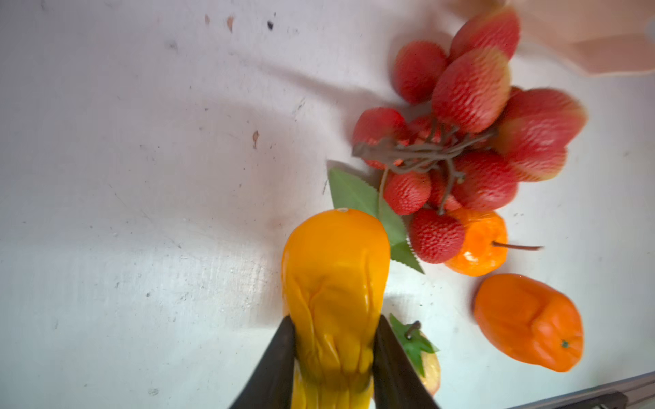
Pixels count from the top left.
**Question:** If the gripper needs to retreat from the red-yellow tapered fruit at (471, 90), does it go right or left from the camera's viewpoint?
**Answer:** left

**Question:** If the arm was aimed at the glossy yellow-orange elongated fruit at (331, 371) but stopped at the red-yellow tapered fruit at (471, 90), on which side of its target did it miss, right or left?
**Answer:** right

